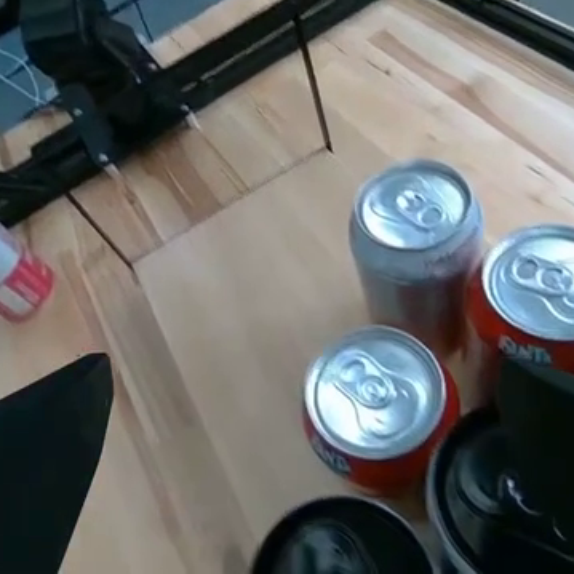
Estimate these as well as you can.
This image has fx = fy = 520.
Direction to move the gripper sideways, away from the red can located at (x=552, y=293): left.
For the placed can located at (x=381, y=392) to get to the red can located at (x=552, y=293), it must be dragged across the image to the right.
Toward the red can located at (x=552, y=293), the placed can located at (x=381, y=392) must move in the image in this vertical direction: up.
